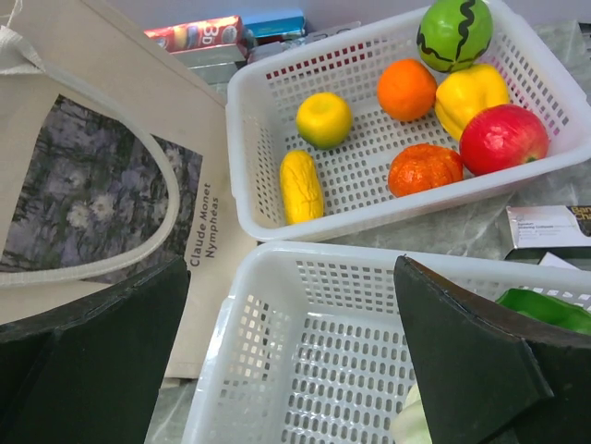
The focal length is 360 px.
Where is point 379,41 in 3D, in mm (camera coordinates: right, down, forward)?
(98, -229, 463)

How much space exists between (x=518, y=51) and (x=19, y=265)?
1.765 feet

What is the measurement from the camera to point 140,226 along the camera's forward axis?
39.1cm

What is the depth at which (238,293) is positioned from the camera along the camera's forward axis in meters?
0.33

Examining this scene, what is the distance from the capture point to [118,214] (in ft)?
1.22

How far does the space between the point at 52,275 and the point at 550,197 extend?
1.708 ft

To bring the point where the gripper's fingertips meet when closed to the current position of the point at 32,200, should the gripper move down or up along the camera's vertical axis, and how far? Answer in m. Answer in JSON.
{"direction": "up", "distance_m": 0.036}

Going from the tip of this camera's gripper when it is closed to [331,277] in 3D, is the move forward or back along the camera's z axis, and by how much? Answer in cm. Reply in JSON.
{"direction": "forward", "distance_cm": 20.0}

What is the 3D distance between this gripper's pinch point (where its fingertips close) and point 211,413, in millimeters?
204

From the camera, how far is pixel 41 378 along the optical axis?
68 millimetres

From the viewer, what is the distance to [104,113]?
36.1 cm

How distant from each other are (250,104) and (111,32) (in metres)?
0.17

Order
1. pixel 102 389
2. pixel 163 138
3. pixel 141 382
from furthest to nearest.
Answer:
pixel 163 138 > pixel 141 382 > pixel 102 389

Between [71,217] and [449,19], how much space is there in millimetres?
440

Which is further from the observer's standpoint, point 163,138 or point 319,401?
point 163,138

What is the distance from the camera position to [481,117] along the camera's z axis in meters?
0.37

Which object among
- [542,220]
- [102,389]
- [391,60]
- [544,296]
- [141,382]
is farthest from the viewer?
[391,60]

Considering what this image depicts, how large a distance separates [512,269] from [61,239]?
0.40 m

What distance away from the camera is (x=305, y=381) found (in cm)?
37.4

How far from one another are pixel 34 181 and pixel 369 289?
12.58 inches

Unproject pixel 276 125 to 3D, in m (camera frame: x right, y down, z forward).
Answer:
(-0.038, -0.137, 0.525)

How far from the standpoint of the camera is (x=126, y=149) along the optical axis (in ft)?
1.24

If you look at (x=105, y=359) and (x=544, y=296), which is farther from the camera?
(x=544, y=296)

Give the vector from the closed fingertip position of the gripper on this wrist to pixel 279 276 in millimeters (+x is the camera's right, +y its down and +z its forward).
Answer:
(-18, 36, 206)

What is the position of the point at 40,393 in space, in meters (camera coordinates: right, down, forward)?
(-0.050, 0.033, 0.068)

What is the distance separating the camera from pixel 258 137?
1.521ft

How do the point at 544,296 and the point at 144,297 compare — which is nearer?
the point at 144,297
